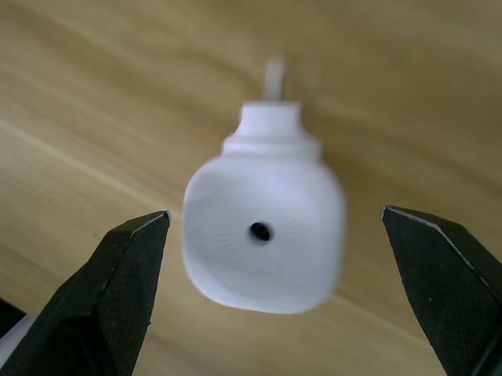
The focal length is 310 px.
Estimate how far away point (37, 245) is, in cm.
14.0
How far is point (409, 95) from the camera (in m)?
0.101
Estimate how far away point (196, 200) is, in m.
0.089
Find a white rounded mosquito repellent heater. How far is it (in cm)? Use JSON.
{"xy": [263, 236], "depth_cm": 9.3}
